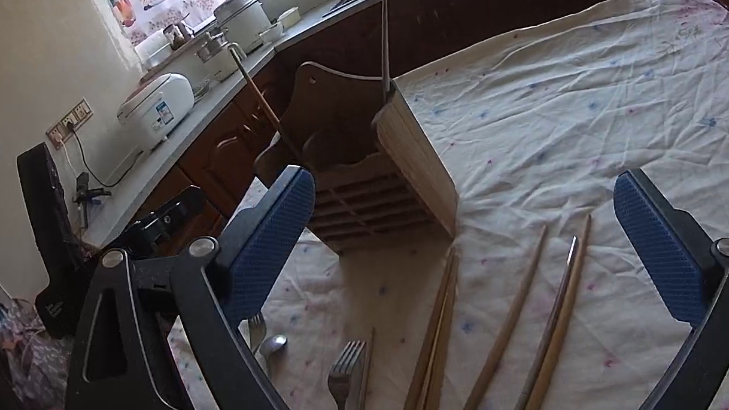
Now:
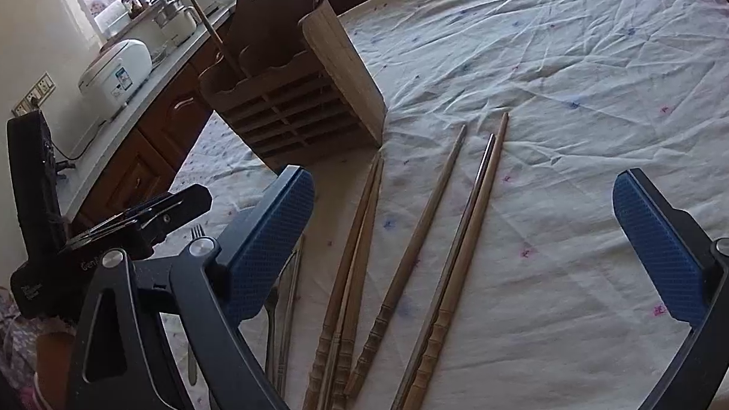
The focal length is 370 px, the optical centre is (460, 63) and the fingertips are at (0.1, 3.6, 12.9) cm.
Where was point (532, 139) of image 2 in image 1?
[616, 245]
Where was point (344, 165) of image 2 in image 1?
[414, 256]
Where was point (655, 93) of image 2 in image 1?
out of view
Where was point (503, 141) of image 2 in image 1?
[587, 246]
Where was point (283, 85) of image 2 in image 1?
[352, 183]
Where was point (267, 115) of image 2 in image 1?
[333, 206]
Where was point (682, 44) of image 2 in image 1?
out of view
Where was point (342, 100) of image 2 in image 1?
[417, 199]
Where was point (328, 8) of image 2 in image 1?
[400, 97]
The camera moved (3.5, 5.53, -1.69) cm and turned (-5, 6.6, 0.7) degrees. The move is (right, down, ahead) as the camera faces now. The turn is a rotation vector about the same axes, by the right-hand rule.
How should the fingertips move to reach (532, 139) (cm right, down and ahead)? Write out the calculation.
Same point in image 1: (616, 245)
Lens distortion: too large to triangulate
Depth by eye ≈ 27.3 cm
Right of the camera ≈ 5.5 cm
Down from the camera ≈ 5.7 cm
Offset = (right, down, depth) - fingertips = (5.5, 5.7, 27.3) - (0.1, 3.6, 12.9) = (5.4, 2.1, 14.4) cm
Would the fingertips close on that exact spot? no
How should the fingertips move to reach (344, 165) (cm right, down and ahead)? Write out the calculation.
Same point in image 1: (414, 256)
Lens distortion: too large to triangulate
Depth by eye ≈ 33.4 cm
Right of the camera ≈ -11.2 cm
Down from the camera ≈ 9.8 cm
Offset = (right, down, depth) - fingertips = (-11.2, 9.8, 33.4) - (0.1, 3.6, 12.9) = (-11.3, 6.2, 20.5) cm
Would the fingertips close on that exact spot? no
